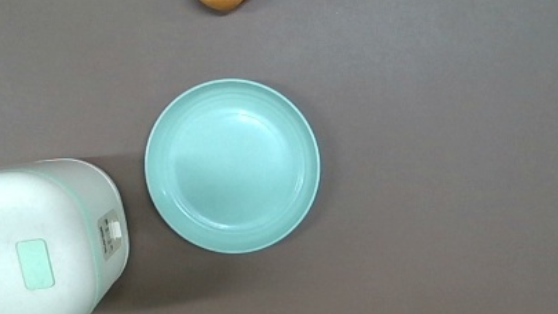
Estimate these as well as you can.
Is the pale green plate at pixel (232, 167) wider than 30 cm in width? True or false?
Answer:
false
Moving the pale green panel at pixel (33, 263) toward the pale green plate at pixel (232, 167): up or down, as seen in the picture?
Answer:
up
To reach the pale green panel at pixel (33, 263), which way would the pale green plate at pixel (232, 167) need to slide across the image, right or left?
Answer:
left
